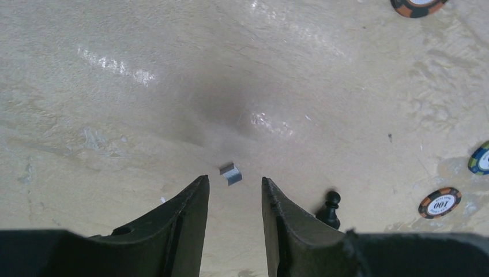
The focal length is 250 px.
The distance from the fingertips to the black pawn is 0.11 metres.
